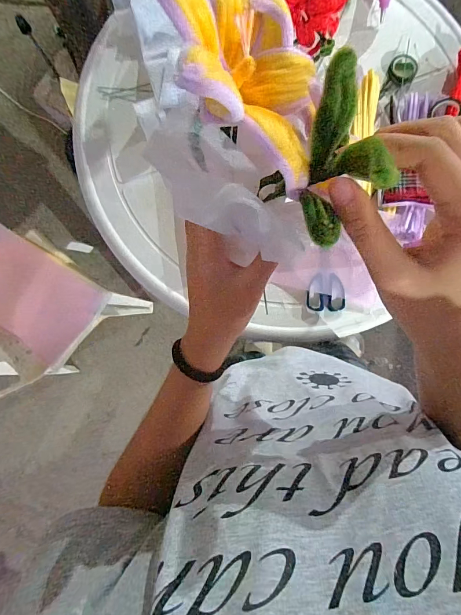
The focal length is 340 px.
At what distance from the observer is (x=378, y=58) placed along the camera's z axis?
66.0 cm

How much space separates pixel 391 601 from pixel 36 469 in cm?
154.7

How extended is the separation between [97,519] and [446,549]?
268mm

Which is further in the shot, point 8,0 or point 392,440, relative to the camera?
point 8,0

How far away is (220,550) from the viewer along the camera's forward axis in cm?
20.0

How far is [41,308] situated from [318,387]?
88.7cm

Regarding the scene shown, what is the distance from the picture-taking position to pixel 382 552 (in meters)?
0.183

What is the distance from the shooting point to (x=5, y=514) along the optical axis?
4.473 ft

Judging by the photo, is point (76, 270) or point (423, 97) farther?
point (76, 270)

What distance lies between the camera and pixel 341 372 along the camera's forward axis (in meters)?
0.437

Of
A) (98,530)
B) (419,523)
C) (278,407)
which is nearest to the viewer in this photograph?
(419,523)

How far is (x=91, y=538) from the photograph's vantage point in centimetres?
28.6

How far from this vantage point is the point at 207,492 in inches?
9.35

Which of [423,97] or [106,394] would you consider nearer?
[423,97]

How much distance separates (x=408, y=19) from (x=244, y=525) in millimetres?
943

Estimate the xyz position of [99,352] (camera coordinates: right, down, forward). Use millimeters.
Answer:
(-505, 172, 1373)

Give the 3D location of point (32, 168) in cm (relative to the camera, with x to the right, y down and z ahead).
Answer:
(-79.8, -57.1, 141.1)

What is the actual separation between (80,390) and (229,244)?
4.350 feet

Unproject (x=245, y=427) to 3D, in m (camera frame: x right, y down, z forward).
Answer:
(0.015, 0.110, 0.314)

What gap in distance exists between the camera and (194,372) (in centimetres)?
29.8

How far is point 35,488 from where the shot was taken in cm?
138.7

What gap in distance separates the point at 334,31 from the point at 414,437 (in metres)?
0.775

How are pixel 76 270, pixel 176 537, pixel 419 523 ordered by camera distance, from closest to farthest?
pixel 419 523
pixel 176 537
pixel 76 270
